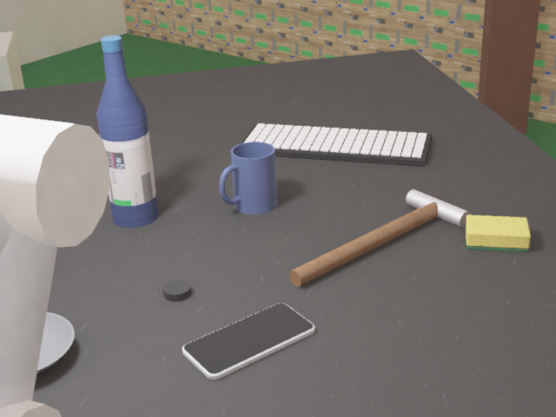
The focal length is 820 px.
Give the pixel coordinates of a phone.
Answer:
(247, 340)

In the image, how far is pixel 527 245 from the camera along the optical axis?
1.194m

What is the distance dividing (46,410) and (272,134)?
99.8 cm

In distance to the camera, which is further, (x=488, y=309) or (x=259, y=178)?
(x=259, y=178)

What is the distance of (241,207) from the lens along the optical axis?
1347mm

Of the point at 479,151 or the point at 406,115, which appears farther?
the point at 406,115

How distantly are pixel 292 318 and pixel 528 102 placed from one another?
8.632ft

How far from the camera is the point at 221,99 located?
1851 millimetres

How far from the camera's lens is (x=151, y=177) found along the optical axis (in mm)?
1309

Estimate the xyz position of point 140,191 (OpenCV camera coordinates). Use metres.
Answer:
(-0.219, -0.027, 1.296)

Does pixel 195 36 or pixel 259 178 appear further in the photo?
pixel 195 36

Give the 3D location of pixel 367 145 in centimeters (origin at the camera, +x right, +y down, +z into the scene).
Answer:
(16.9, -11.9, 153.7)

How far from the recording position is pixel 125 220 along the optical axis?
4.314 ft

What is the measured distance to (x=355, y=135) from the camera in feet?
5.201

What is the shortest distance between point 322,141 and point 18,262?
0.971 m

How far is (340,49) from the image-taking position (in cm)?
417.5

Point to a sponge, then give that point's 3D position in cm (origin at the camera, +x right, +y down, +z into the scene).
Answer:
(497,234), at (32.1, 3.8, 119.5)

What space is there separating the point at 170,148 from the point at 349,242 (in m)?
0.546

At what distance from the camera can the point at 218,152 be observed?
62.23 inches
